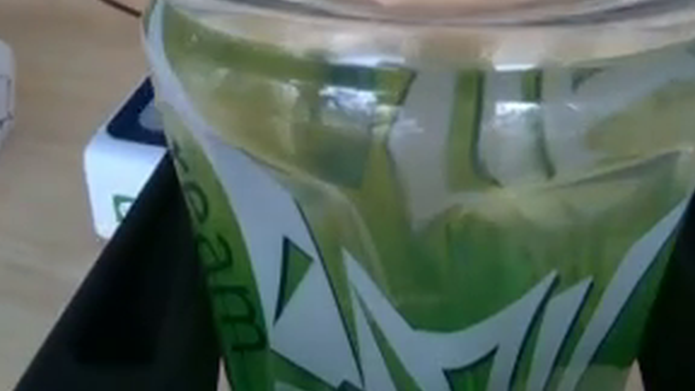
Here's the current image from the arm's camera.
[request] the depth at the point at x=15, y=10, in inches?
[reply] Estimated at 25.1 in.
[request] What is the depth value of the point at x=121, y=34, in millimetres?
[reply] Close to 583 mm.
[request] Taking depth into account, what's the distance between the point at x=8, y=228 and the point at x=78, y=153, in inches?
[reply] roughly 2.6 in
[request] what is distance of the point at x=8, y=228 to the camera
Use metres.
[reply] It's about 0.411 m away.
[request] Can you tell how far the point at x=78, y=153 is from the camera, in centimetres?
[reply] That's 46.0 cm.
